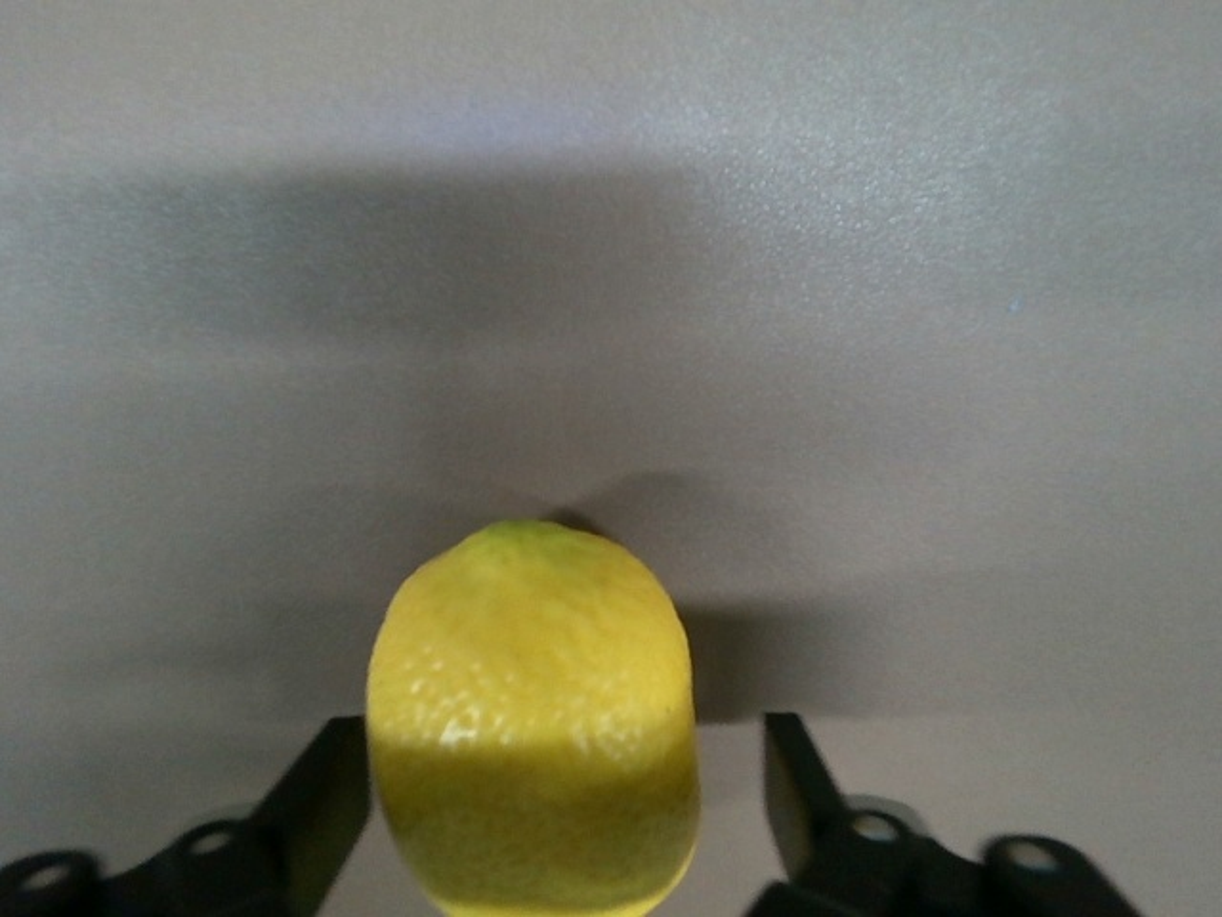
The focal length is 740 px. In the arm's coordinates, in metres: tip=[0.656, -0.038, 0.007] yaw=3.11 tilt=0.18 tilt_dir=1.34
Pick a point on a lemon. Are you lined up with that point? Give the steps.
Lemon: pixel (533, 719)
Spot straight below the gripper: (567, 730)
Error right in the image: about -0.001 m
Error up in the image: about 0.029 m
Image right, in the arm's axes = (cos(yaw), sin(yaw)) = (cos(3.11), sin(3.11)) = (-1.000, 0.032)
Image up, in the arm's axes = (-sin(yaw), cos(yaw)) = (-0.032, -1.000)
Move = error right * image right + error up * image up = -0.001 * (-1.000, 0.032) + 0.029 * (-0.032, -1.000) = (0.000, -0.029) m
Goal = tip + move = (0.656, -0.038) + (0.000, -0.029) = (0.656, -0.067) m
Distance to move = sqrt(0.000^2 + (-0.029)^2) = 0.029 m
Lined up (within 0.02 m)? 0.029 >= 0.02, so no
